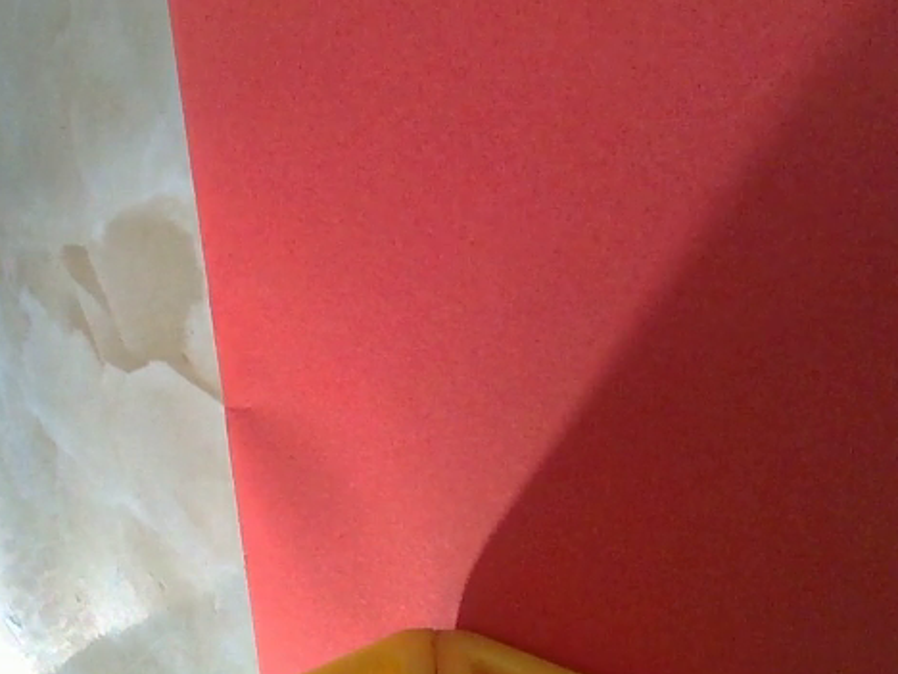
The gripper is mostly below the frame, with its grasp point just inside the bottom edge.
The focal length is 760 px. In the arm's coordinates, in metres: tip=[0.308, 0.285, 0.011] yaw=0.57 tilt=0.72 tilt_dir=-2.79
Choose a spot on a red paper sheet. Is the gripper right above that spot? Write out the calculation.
Red paper sheet: pixel (622, 231)
Spot straight below the gripper: (438, 666)
Offset right in the picture ≈ 0.021 m
Offset up in the picture ≈ 0.055 m
Picture right, in the arm's axes = (cos(yaw), sin(yaw)) = (cos(0.57), sin(0.57)) = (0.842, 0.540)
Picture up, in the arm's axes = (-sin(yaw), cos(yaw)) = (-0.540, 0.842)
Move = offset right · picture right + offset up · picture up = 0.021 · (0.842, 0.540) + 0.055 · (-0.540, 0.842) = (-0.012, 0.058) m
Goal = tip + move = (0.308, 0.285) + (-0.012, 0.058) = (0.296, 0.343) m
Distance to move = √((-0.012)² + 0.058²) = 0.059 m
Lined up (within 0.02 m)? 0.059 ≥ 0.02, so no
